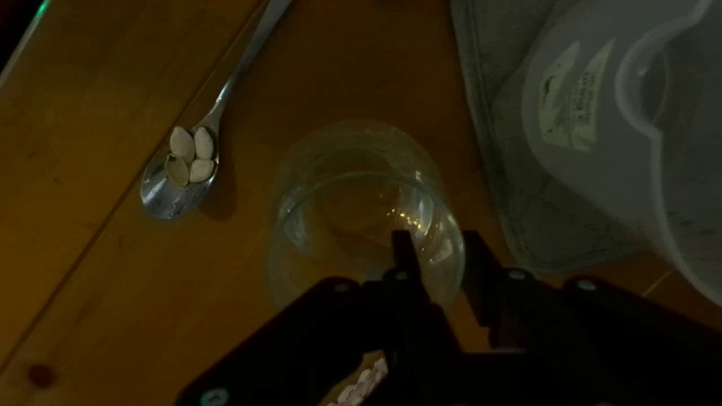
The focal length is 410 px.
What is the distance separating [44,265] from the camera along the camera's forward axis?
25.3 cm

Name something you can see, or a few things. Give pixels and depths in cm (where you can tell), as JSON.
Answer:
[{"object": "metal spoon", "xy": [243, 62], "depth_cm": 22.2}, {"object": "glass", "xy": [361, 208]}]

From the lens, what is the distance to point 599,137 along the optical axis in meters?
0.14

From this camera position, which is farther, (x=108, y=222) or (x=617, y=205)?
(x=108, y=222)

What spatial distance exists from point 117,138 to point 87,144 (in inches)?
0.65

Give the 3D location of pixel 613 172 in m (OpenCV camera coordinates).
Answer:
(0.086, -0.012, 0.142)

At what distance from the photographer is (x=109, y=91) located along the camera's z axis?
22.4cm

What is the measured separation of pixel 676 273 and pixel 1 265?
43.8 cm

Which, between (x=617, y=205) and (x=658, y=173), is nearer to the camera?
(x=658, y=173)

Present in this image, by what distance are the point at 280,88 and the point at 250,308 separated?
0.468ft

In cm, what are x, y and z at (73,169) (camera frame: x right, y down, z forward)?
(-16.5, -2.1, 23.6)

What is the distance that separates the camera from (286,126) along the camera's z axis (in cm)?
23.7

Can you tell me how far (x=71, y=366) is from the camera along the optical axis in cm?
27.7

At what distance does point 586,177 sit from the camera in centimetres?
17.0

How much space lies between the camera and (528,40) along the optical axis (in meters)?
0.22

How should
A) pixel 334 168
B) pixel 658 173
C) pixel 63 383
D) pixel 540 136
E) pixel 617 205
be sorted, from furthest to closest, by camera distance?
pixel 63 383
pixel 334 168
pixel 540 136
pixel 617 205
pixel 658 173

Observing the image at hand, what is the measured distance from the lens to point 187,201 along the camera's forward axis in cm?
23.1

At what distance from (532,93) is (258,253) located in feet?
0.59
